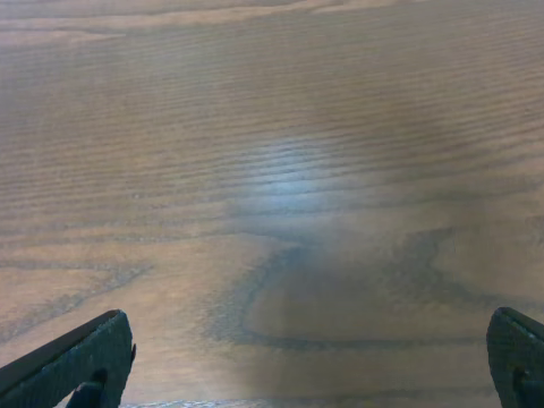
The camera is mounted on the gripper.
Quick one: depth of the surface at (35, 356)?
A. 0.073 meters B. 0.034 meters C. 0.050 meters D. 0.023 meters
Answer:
A
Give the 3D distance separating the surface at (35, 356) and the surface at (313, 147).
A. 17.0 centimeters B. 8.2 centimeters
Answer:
A
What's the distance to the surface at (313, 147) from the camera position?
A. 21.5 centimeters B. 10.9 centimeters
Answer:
A
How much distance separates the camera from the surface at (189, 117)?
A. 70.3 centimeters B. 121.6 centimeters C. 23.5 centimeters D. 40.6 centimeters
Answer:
C
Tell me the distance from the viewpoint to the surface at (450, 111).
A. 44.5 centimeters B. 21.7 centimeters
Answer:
B
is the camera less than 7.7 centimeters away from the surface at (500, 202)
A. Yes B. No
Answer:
B
